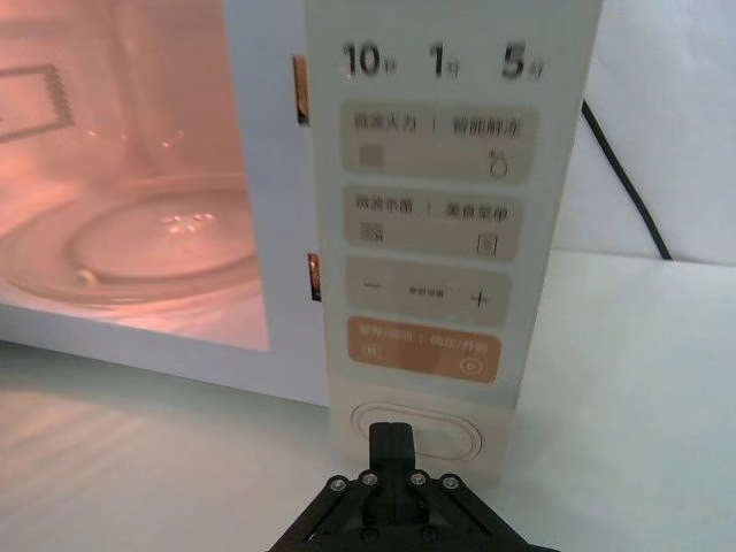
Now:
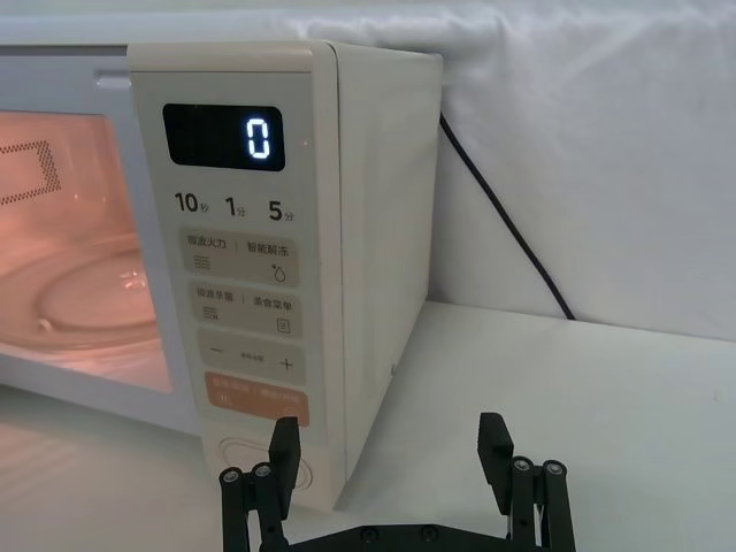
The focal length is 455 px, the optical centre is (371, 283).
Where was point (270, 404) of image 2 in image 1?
[442, 355]
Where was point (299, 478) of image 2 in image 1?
[463, 448]
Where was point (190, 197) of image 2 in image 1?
[368, 51]
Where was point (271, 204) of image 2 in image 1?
[510, 50]
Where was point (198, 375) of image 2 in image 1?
[338, 321]
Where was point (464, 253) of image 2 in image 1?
hidden
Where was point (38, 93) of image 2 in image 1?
out of view
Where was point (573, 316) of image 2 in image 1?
[669, 256]
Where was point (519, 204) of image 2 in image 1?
[624, 125]
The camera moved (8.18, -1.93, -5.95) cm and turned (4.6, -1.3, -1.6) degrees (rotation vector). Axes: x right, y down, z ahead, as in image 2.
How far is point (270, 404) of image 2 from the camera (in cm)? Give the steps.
In image 1: (442, 355)
Lens distortion: small
Corrected for the turn = (442, 355) rotated by (-4.6, 1.3, 1.6) degrees = (451, 396)
Disparity in x = 451 - 270 = 181 px
Pixels from centre = 451 - 371 = 80 px
Depth = (focal length · move right - pixels from centre · move ahead) / disparity = (455 · 8.18 - 80 · (-5.95)) / 181 = (3721.9 - (-476)) / 181 = 4197.9 / 181 = 23.2 cm
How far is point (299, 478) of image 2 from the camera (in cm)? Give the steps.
In image 1: (463, 448)
Lens distortion: small
Corrected for the turn = (463, 448) rotated by (-4.6, 1.3, 1.6) degrees = (472, 494)
Disparity in x = 472 - 299 = 173 px
Pixels from centre = 472 - 371 = 101 px
Depth = (focal length · move right - pixels from centre · move ahead) / disparity = (455 · 8.18 - 101 · (-5.95)) / 173 = (3721.9 - (-600.95)) / 173 = 4322.85 / 173 = 25.0 cm
